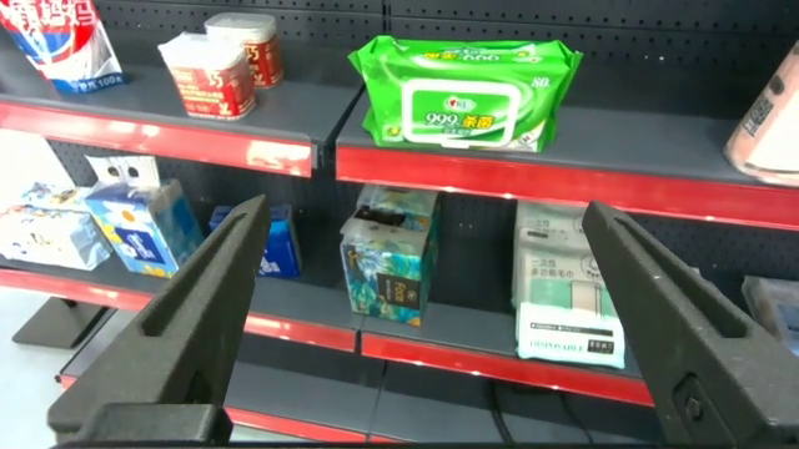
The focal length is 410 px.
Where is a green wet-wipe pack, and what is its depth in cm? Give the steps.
Pixel: (462, 94)
Endpoints: (369, 91), (563, 97)
Apparent span = √((563 − 369)² + (97 − 91)²) = 194 px
Physical span ≈ 19.5 cm
Distance = focal length × physical span ÷ apparent span = 410 × 19.5 ÷ 194 = 41.2 cm
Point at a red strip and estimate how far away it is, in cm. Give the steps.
Pixel: (683, 198)
Endpoints: (566, 204), (570, 167)
Apparent span = √((570 − 566)² + (204 − 167)²) = 37 px
Physical span ≈ 4.0 cm
Distance = focal length × physical span ÷ apparent span = 410 × 4.0 ÷ 37 = 44.3 cm
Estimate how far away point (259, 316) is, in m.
0.74
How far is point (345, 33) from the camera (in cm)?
66.6
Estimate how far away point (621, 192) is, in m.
0.44
